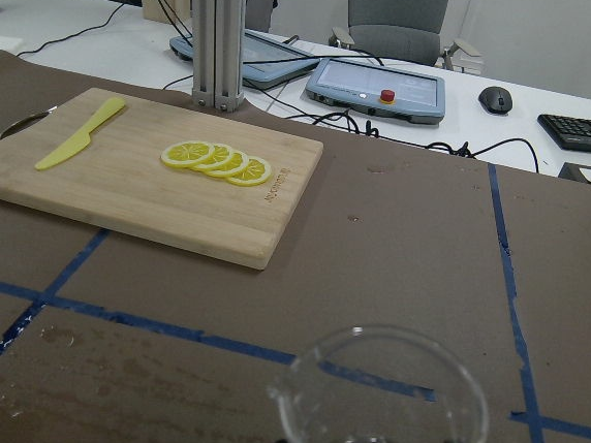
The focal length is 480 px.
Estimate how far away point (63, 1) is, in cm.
129.8
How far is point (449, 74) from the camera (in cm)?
127.4
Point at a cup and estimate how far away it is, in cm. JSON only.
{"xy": [375, 388], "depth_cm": 35.4}
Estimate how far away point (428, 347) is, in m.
0.402
